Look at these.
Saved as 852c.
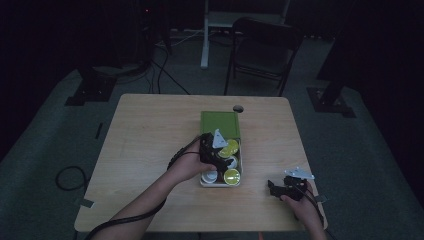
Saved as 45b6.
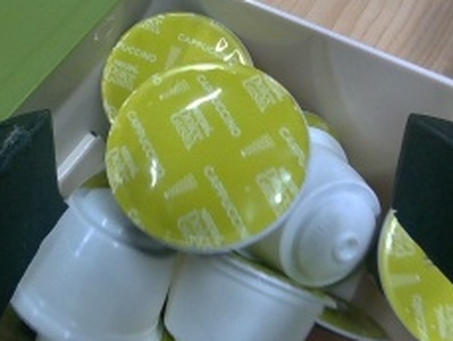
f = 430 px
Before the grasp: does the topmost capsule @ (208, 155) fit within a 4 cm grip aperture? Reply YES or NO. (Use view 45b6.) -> NO
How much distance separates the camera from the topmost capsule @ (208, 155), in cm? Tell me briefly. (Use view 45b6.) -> I'd estimate 11.0 cm.
